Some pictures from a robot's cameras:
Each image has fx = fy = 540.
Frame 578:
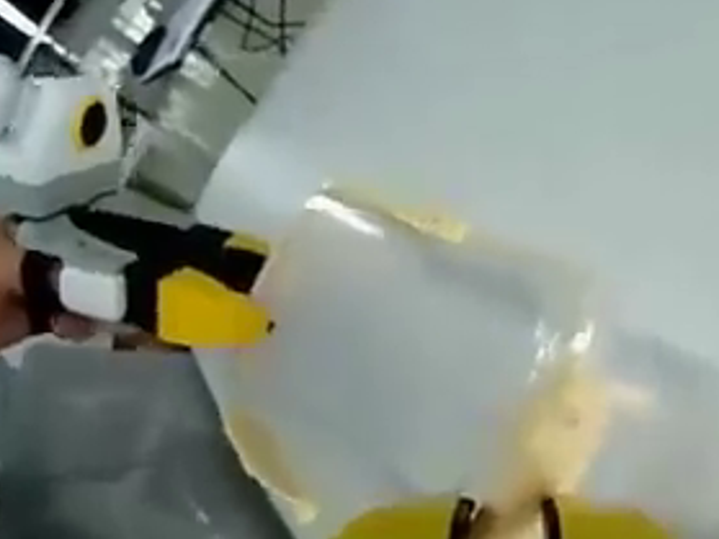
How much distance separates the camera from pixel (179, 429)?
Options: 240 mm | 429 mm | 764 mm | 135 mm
429 mm
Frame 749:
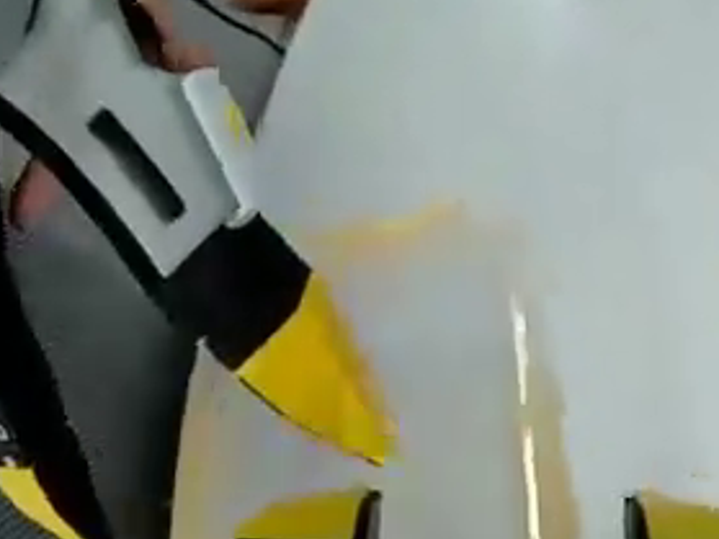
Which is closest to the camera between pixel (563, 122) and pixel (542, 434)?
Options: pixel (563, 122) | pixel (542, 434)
pixel (542, 434)
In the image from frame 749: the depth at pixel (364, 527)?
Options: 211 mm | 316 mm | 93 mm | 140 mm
93 mm
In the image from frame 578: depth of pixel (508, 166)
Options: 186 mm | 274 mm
274 mm
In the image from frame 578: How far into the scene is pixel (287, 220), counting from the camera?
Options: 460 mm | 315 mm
460 mm
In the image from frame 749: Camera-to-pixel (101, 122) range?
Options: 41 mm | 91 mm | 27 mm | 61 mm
91 mm
